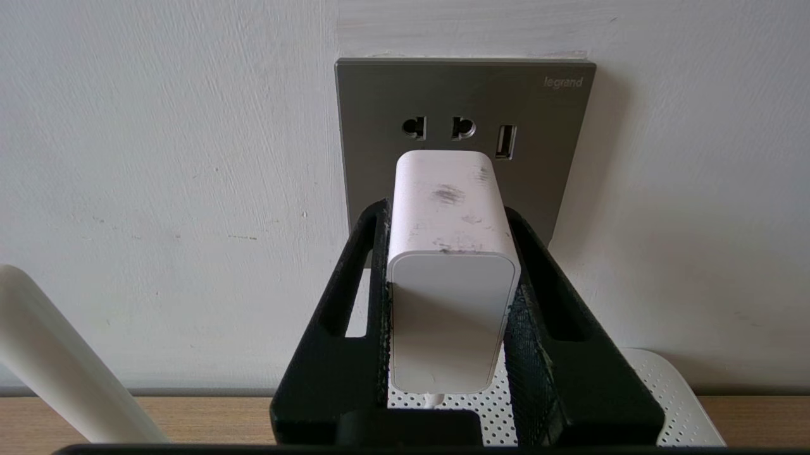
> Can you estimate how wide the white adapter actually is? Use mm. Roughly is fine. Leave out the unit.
29
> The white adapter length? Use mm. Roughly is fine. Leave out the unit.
71
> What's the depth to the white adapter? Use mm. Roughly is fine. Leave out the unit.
88
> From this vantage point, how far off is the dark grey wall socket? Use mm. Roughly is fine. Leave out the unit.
145
